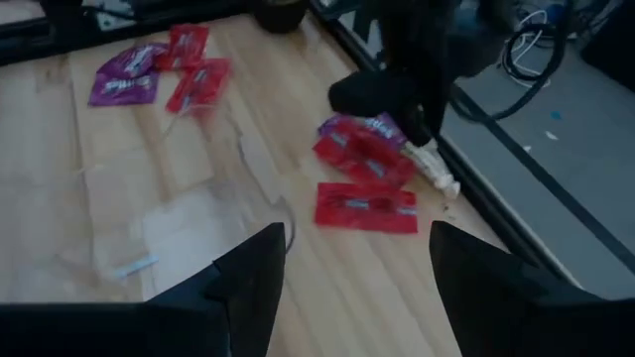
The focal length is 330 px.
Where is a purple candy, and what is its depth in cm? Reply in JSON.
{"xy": [115, 92], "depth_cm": 43.9}
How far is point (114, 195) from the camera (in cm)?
35.6
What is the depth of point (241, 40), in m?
0.519
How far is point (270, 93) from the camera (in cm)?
45.5
